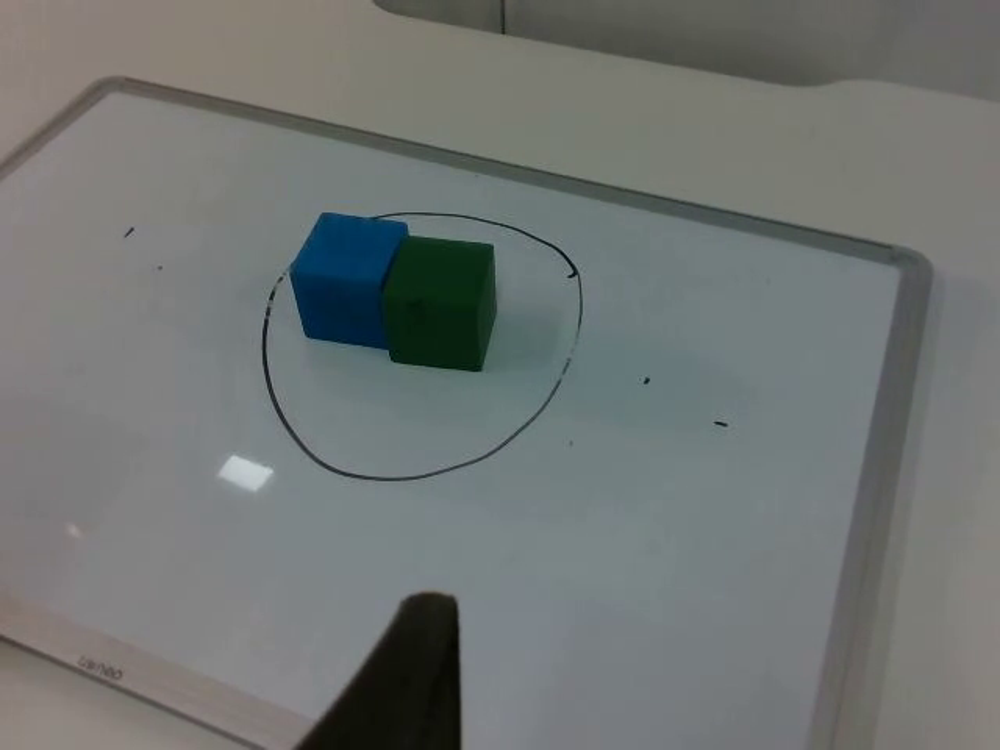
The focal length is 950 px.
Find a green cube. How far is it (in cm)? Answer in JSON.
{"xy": [439, 296], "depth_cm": 47.1}
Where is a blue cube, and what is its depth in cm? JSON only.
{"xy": [341, 264], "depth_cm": 48.8}
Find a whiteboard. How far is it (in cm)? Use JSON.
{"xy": [653, 561], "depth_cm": 42.8}
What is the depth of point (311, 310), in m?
0.506
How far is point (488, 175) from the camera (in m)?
0.628
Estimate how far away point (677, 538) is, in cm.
43.6
